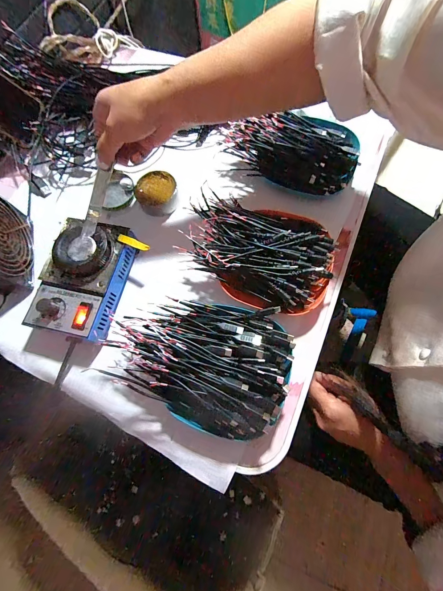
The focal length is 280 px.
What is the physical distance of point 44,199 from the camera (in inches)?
17.90

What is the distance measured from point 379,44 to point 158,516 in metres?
0.792

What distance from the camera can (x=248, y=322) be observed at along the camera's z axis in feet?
1.079

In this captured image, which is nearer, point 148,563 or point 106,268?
point 106,268

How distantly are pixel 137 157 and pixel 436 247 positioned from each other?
1.157 ft

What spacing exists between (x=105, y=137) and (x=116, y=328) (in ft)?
0.685

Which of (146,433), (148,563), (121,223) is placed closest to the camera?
(146,433)

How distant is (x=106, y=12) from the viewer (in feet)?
1.885

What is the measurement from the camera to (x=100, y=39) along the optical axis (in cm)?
51.5

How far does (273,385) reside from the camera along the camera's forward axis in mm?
300

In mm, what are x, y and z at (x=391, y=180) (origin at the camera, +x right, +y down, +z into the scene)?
(489, -331, 787)

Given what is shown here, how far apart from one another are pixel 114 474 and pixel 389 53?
793 mm

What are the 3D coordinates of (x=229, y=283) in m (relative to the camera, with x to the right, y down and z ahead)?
(0.010, -0.015, 0.353)

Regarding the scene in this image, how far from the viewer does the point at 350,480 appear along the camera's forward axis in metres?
0.454

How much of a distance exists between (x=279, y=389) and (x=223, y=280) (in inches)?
5.59

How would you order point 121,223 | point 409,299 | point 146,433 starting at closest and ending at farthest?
point 409,299
point 146,433
point 121,223

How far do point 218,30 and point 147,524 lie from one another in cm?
130.1

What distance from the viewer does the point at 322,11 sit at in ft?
0.777

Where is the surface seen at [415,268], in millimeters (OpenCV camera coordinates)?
(207, -29, 294)

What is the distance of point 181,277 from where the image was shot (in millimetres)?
394

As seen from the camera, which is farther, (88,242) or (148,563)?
(148,563)

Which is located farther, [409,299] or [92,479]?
[92,479]

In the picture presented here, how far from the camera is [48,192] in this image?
459mm
